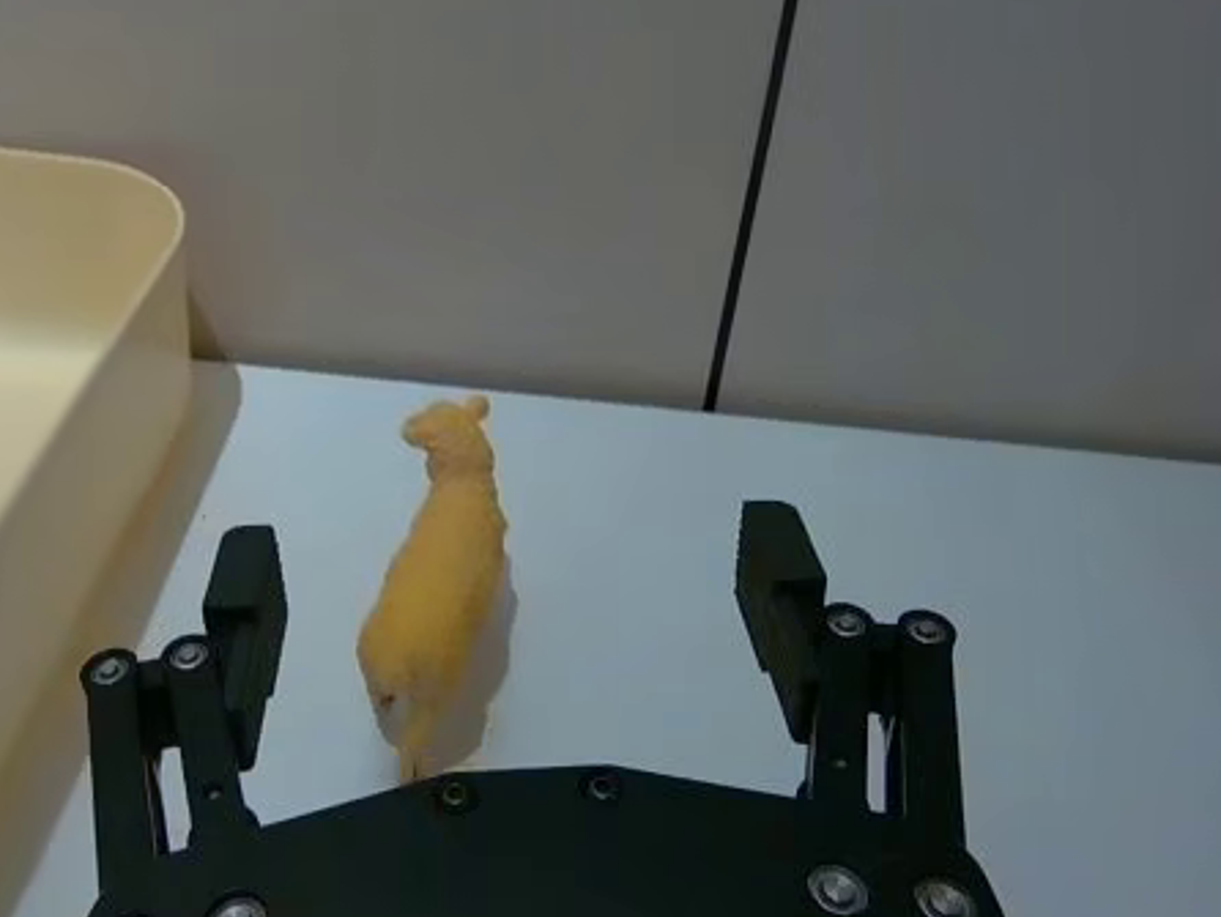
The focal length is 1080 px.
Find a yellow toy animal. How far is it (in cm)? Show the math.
Pixel: (442, 584)
Edges: (388, 577), (495, 600)
Apparent span = √((495 - 388)² + (600 - 577)²) = 109 px
True span ≈ 2.8 cm
Depth = focal length × true span / apparent span = 1080 × 2.8 / 109 = 27.7 cm
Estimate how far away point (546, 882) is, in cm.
10.4
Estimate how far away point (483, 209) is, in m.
0.370
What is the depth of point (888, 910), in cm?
10.0
